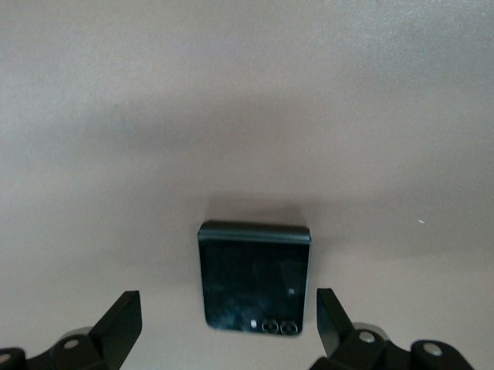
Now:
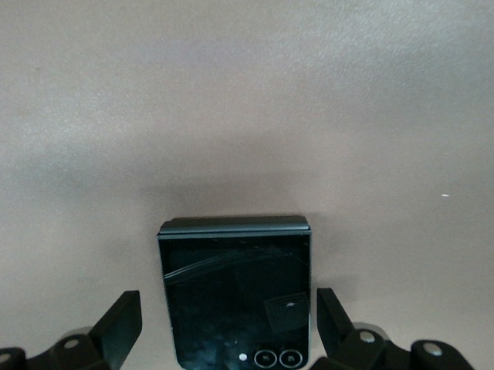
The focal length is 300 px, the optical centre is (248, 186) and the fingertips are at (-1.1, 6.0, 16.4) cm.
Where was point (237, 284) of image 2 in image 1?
[253, 273]
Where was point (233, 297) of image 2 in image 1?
[249, 281]
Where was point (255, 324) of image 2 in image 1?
[264, 302]
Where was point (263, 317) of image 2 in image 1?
[270, 298]
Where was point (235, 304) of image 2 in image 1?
[250, 286]
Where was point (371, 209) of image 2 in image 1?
[361, 226]
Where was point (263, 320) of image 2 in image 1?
[270, 299]
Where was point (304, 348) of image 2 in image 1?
[299, 322]
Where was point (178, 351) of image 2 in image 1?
[207, 314]
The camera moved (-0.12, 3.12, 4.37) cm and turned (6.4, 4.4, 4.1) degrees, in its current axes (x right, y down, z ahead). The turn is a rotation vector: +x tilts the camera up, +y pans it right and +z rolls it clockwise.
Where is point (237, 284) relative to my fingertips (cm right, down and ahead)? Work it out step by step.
Match in image 1: (253, 273)
Lens distortion: small
With the camera's turn undone = (253, 273) rotated by (-6.4, -4.4, -4.1) degrees = (237, 311)
Parallax in y = 311 - 284 = 27 px
Pixels from centre = 311 - 186 = 125 px
Depth = (focal length * move down - pixels from centre * move ahead) / parallax = (300 * 3.12 - 125 * 4.37) / 27 = (936 - 546.25) / 27 = 389.75 / 27 = 14.4 cm
Right of the camera = (x - centre x) * depth / focal length = (237 - 248) * 14.4 / 300 = -0.5 cm
Down from the camera = (y - centre y) * depth / focal length = (284 - 186) * 14.4 / 300 = 4.7 cm
From the fingertips = (right, down, depth) - fingertips = (-0.5, 4.7, 14.4) - (-1.1, 6.0, 16.4) = (0.6, -1.3, -2.0) cm
Is that point where the fingertips would close? maybe
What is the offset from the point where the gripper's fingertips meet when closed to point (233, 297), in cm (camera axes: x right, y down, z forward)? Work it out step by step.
Match in image 1: (249, 281)
Lens distortion: small
With the camera's turn undone = (249, 281) rotated by (-6.4, -4.4, -4.1) degrees = (234, 320)
Parallax in y = 320 - 297 = 23 px
Pixels from centre = 320 - 186 = 134 px
Depth = (focal length * move down - pixels from centre * move ahead) / parallax = (300 * 3.12 - 134 * 4.37) / 23 = (936 - 585.58) / 23 = 350.42 / 23 = 15.2 cm
Right of the camera = (x - centre x) * depth / focal length = (233 - 248) * 15.2 / 300 = -0.8 cm
Down from the camera = (y - centre y) * depth / focal length = (297 - 186) * 15.2 / 300 = 5.6 cm
From the fingertips = (right, down, depth) - fingertips = (-0.8, 5.6, 15.2) - (-1.1, 6.0, 16.4) = (0.3, -0.4, -1.2) cm
Is that point where the fingertips would close? yes
